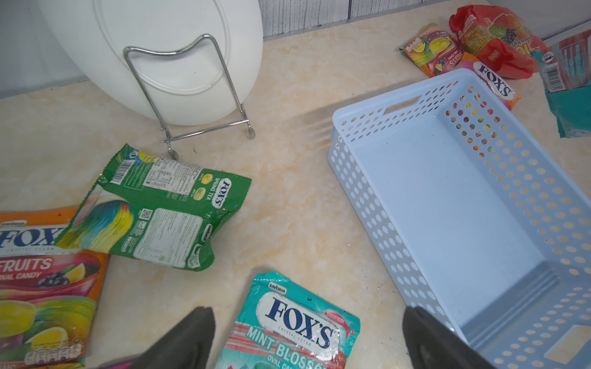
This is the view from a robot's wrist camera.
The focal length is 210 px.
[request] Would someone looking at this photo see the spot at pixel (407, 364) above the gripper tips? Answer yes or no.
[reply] No.
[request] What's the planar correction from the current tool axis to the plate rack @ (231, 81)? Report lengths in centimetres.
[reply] 8.4 centimetres to the left, 9.1 centimetres up.
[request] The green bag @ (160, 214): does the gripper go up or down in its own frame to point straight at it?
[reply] Down.
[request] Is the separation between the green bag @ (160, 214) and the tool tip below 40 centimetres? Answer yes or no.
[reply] Yes.
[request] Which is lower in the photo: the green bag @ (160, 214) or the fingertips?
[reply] The fingertips.
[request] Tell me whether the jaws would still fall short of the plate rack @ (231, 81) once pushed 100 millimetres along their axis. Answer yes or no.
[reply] Yes.
